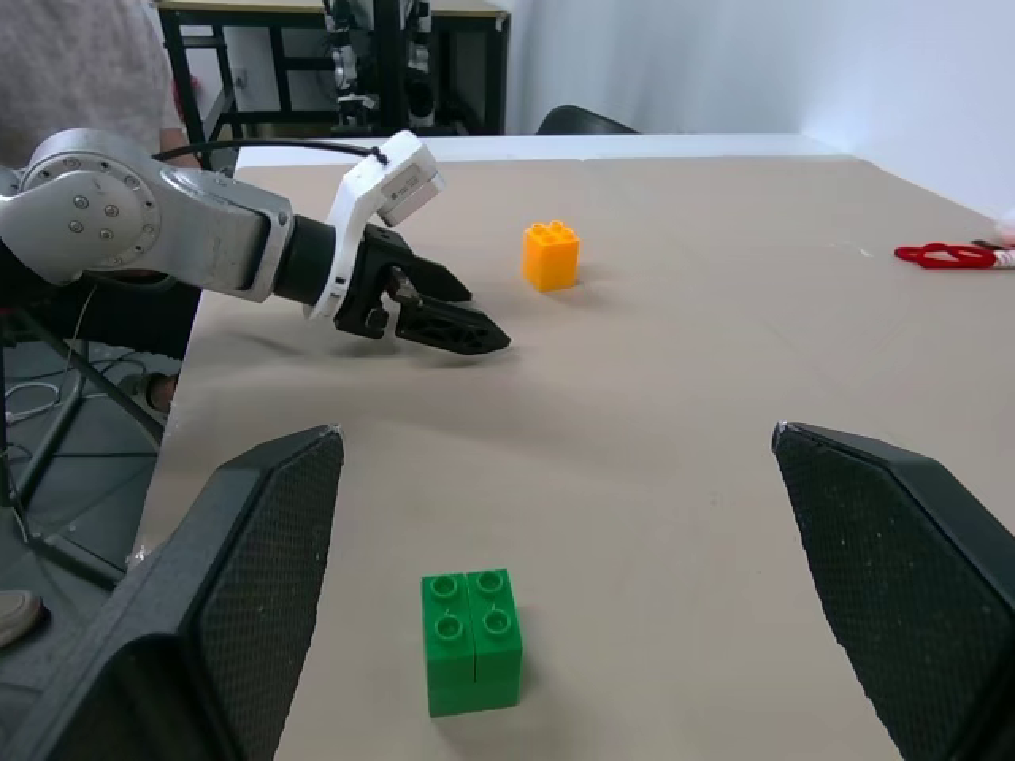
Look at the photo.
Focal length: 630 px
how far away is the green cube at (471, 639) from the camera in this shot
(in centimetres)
19.4 centimetres

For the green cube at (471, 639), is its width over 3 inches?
No

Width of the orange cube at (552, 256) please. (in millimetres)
43 millimetres

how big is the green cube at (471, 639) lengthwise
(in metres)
0.047 metres

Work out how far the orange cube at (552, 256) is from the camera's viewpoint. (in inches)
17.9 inches

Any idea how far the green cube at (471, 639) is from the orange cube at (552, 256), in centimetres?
31.5 centimetres

